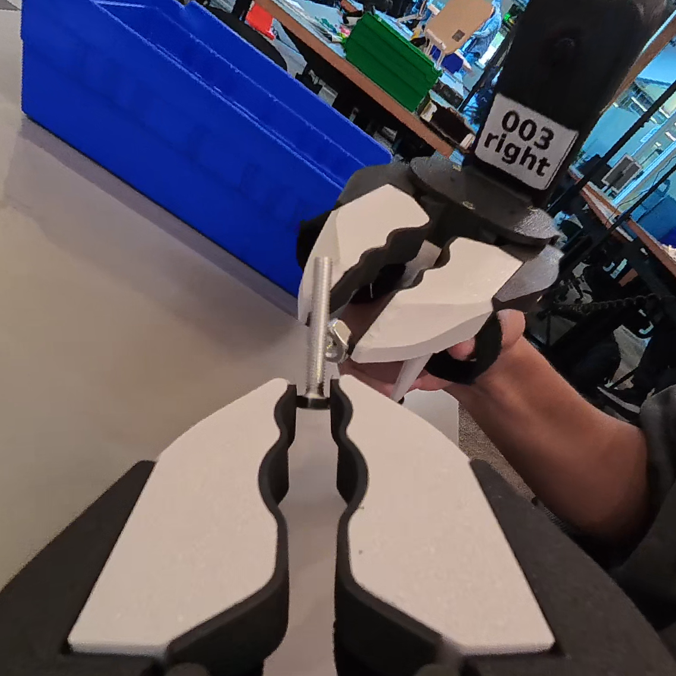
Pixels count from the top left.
- Need to know the nearer one: the surface at <483, 579> or the surface at <157, 94>. Answer in a sentence.
- Of the surface at <483, 579> and the surface at <157, 94>, the one in front from the camera's view is the surface at <483, 579>.
- Is the surface at <587, 322> nearer than 600 cm to the camera or not?
- Yes.
- Estimate the camera's range to the surface at <445, 343>. Answer in a sentence.
- The distance between the camera and the surface at <445, 343> comes out to 16.5 cm.
- Please determine whether the surface at <306, 246> is closer to the camera than the surface at <583, 180>.
- Yes.
- How far do you reckon the surface at <157, 94> is from the surface at <461, 104>? Answer in a sentence.
- The segment joining the surface at <157, 94> and the surface at <461, 104> has a length of 210.1 cm.
- I want to know how far the surface at <461, 104> is from the camera. Answer in a sentence.
- The distance from the camera to the surface at <461, 104> is 222.0 cm.
